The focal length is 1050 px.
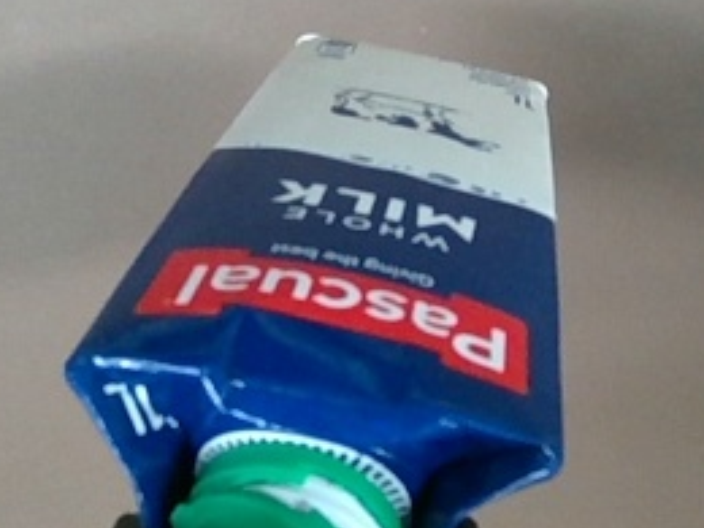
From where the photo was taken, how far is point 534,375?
14.8 cm

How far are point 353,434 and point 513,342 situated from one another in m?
0.030

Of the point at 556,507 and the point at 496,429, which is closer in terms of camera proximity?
the point at 496,429

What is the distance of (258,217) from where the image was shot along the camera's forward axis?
0.562 feet

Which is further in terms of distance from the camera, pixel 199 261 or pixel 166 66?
pixel 166 66

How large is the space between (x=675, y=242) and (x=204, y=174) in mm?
373

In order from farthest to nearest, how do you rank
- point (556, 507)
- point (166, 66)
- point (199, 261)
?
1. point (556, 507)
2. point (166, 66)
3. point (199, 261)

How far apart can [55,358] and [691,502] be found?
34.7 centimetres

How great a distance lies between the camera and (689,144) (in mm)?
490

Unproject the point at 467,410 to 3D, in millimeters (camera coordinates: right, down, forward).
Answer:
(15, 19, 137)

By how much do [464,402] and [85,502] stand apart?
1.625 feet

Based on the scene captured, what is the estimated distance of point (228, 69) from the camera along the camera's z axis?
49.2 centimetres

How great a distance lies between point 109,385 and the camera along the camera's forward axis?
141mm

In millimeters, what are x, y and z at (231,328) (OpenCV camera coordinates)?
(-16, 9, 144)

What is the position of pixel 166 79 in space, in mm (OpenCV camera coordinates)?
(-88, -88, 496)

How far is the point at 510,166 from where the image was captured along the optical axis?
20.5 cm

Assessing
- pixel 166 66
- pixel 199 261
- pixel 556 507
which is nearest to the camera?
pixel 199 261

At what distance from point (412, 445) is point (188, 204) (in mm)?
61

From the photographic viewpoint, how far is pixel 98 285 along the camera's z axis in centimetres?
54.0

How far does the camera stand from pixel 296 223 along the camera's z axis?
6.76 inches

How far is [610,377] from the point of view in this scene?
54.0cm

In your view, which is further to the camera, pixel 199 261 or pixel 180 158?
pixel 180 158

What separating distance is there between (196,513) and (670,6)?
0.396 metres
